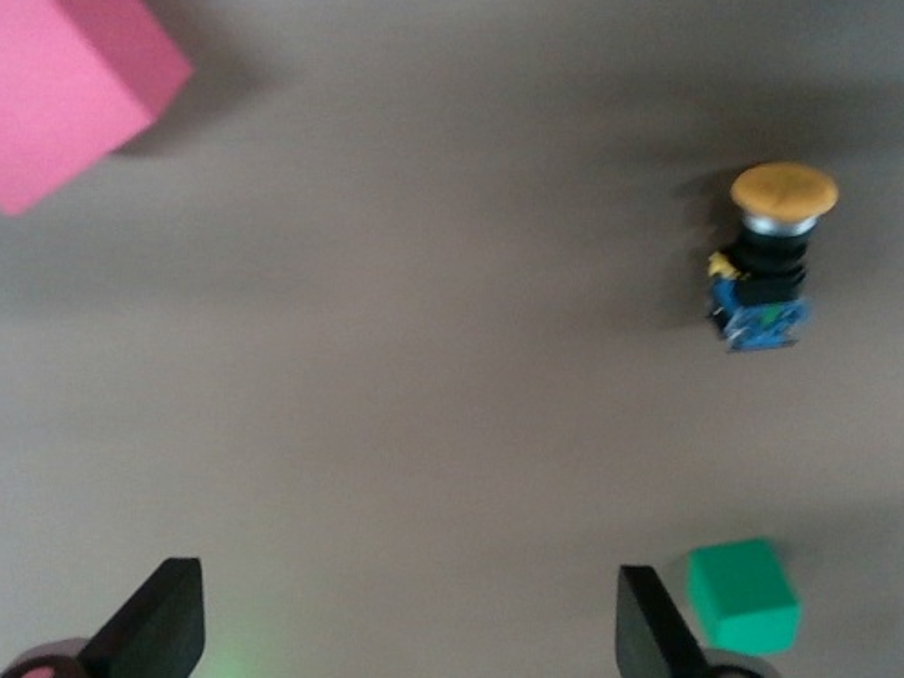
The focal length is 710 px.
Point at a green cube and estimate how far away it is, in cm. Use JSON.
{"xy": [744, 595], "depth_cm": 42.3}
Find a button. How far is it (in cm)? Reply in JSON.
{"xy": [772, 257], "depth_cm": 29.4}
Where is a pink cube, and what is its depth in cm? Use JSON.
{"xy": [24, 57], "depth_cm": 19.5}
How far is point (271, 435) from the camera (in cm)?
36.3
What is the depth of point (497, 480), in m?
0.40
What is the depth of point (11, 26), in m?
0.19
